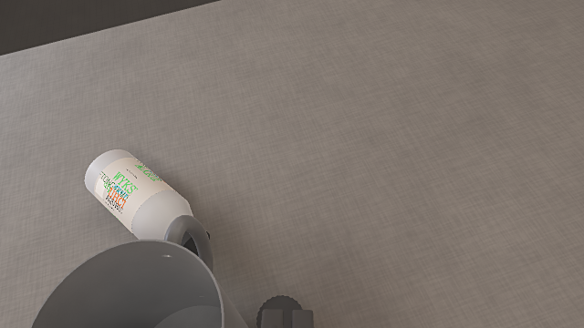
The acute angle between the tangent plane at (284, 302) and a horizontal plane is 0°.
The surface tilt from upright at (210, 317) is 90°.
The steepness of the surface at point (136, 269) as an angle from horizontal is 90°.
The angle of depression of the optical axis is 54°.
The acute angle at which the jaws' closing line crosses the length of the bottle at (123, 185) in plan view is 40°.
